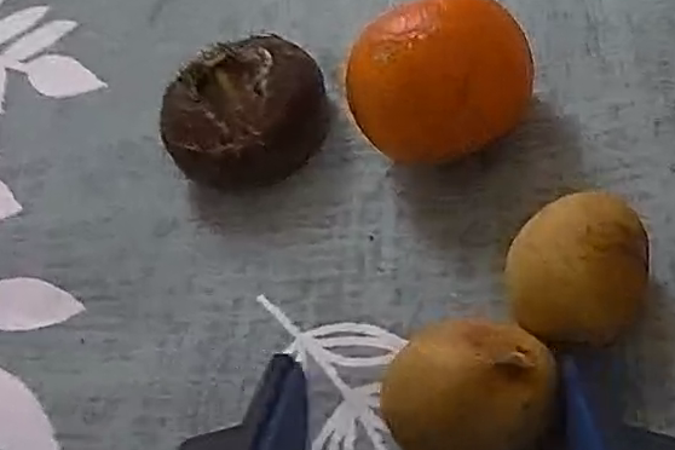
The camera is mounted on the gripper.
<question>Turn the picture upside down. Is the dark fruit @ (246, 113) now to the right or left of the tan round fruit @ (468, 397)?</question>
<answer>right</answer>
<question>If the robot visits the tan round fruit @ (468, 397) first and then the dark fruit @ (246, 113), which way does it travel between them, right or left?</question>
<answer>left</answer>
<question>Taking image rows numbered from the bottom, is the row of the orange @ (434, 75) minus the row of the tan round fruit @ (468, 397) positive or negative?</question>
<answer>positive</answer>
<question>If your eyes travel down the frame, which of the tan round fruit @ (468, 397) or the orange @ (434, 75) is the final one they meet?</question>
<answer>the tan round fruit</answer>
